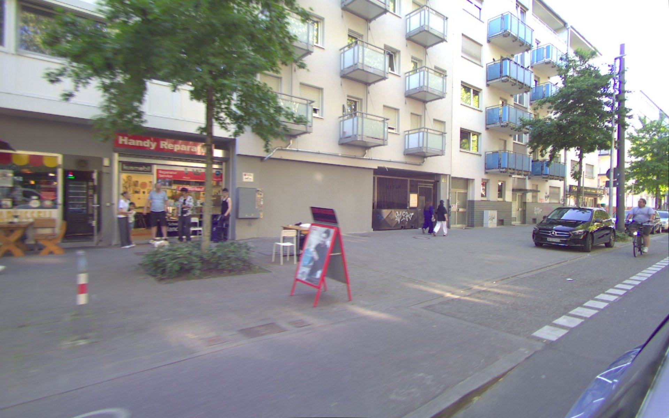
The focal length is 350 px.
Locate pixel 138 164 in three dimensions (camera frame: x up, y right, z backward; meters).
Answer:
(1.25, -6.15, -11.12)

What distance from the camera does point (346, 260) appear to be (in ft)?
28.5

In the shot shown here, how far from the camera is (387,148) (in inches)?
644

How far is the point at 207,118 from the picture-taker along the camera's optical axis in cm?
703

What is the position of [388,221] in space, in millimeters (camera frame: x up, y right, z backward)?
(-778, 2872, -17071)

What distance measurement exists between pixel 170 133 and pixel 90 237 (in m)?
3.96

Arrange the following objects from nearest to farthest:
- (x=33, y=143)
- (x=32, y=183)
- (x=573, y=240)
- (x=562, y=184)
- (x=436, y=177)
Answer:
1. (x=33, y=143)
2. (x=573, y=240)
3. (x=32, y=183)
4. (x=436, y=177)
5. (x=562, y=184)

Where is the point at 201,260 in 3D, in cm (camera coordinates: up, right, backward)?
(-111, -267, -718)

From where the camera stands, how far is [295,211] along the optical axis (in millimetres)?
13590

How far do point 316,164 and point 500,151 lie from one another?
1367 cm

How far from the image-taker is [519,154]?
2215 cm

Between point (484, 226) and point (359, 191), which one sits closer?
point (359, 191)

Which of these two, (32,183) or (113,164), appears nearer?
(113,164)

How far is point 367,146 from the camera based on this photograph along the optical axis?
15.5 metres

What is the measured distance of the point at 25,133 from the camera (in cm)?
941

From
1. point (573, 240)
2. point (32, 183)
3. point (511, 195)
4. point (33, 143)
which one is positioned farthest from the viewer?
point (511, 195)

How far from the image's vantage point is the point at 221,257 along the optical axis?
683cm

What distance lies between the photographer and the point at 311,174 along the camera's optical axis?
1404cm

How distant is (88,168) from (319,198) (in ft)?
25.9

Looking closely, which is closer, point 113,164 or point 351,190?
point 113,164

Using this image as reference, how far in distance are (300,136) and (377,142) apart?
13.5 ft

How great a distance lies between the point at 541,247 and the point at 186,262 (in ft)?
38.7

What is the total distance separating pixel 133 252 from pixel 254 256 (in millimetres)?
3322
